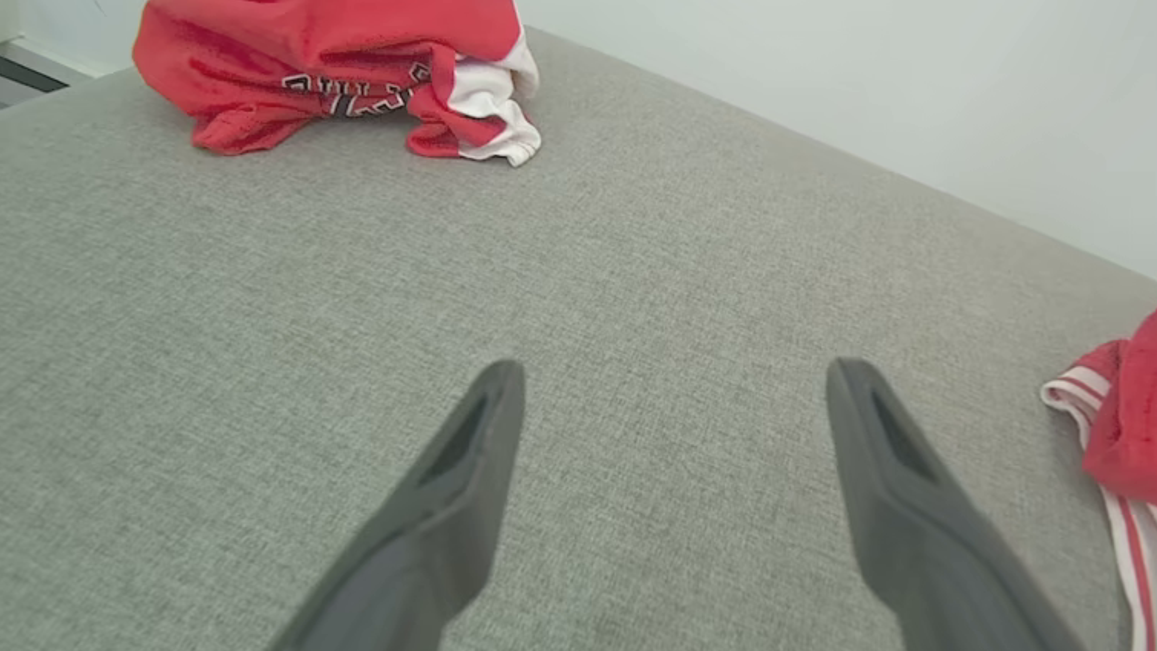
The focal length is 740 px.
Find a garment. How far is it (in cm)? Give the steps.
Location: (348, 22)
Edge pixels: (141, 24), (520, 24)
Size in pixels = 520 - 141 = 379 px
Real size ≈ 14.8 cm
Distance = focal length × real size / size in pixels = 740 × 14.8 / 379 = 28.9 cm
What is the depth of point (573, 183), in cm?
31.4
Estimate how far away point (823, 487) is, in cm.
22.5
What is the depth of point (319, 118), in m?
0.305
